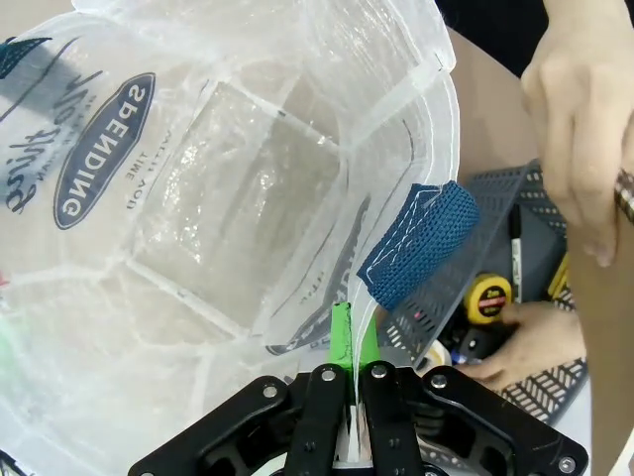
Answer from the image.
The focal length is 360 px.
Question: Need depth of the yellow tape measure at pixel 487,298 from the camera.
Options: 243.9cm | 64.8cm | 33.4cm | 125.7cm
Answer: 33.4cm

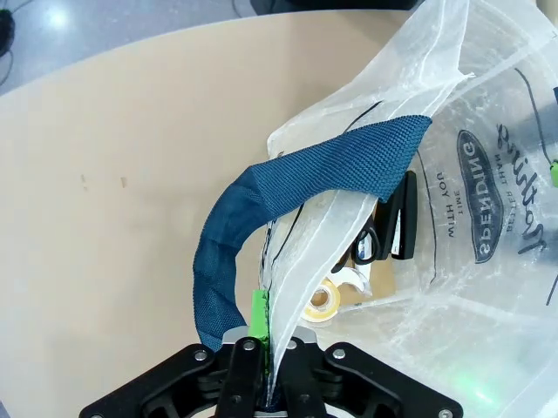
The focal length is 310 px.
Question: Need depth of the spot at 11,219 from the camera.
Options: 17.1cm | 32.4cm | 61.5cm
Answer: 32.4cm

